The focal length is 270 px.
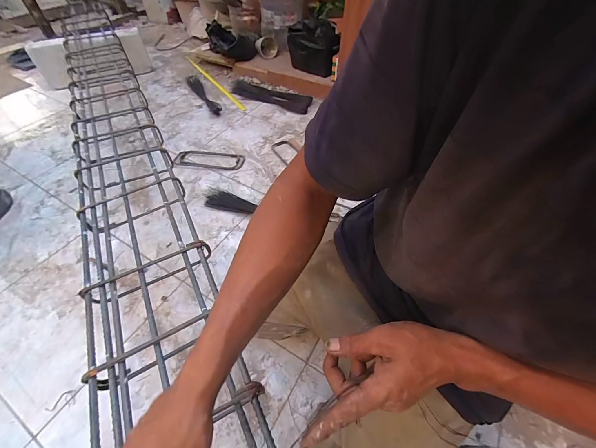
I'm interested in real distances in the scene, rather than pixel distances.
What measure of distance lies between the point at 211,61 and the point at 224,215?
3.836 feet

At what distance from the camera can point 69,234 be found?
0.847 metres

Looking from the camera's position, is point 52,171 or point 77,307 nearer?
point 77,307

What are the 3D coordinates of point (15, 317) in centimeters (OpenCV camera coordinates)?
(-72.3, 23.9, 68.8)

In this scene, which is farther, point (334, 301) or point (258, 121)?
point (258, 121)

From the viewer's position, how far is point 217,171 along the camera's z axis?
1.041m

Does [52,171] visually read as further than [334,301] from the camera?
Yes

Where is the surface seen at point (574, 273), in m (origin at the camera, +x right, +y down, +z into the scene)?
(0.177, 0.031, 0.172)

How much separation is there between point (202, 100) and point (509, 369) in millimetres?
1504

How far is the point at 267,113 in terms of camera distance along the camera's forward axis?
51.55 inches

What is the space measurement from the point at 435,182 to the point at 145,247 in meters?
0.845

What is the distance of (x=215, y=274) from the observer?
0.775 metres

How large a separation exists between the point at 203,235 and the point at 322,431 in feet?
2.342

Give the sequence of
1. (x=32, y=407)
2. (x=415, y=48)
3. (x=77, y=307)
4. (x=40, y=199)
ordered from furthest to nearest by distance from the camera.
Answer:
(x=40, y=199)
(x=77, y=307)
(x=32, y=407)
(x=415, y=48)

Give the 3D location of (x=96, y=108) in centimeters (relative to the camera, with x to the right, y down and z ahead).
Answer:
(-88.6, -50.5, 118.1)

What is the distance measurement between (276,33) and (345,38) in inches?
23.21

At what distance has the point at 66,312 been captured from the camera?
0.695 metres

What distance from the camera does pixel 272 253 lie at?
27.9cm

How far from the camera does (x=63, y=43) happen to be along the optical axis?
48.66 inches

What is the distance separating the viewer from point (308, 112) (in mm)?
1299

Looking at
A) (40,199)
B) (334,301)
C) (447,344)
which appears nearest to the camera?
(447,344)

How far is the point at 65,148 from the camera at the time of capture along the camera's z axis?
3.601ft

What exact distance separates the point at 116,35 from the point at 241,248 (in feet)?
5.402
